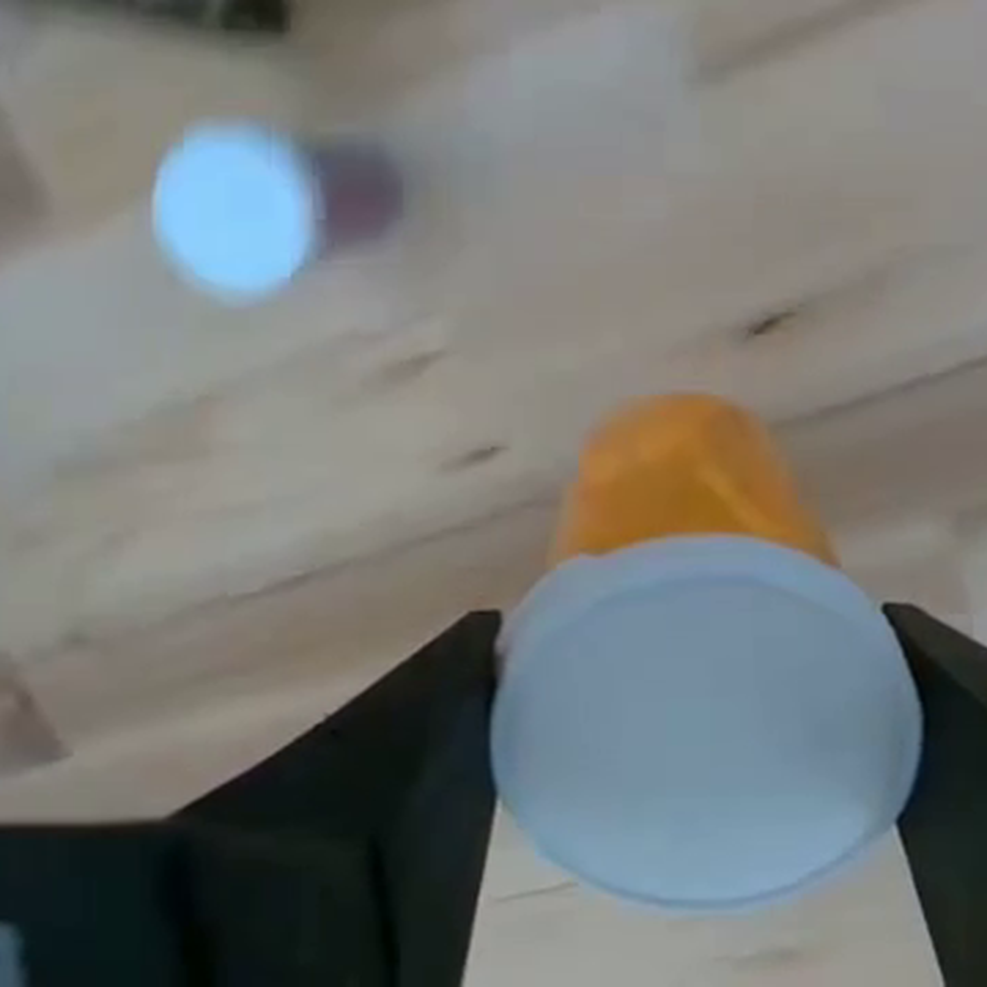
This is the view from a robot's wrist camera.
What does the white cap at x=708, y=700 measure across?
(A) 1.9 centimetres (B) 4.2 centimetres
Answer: B
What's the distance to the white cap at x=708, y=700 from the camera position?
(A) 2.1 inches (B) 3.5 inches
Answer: B
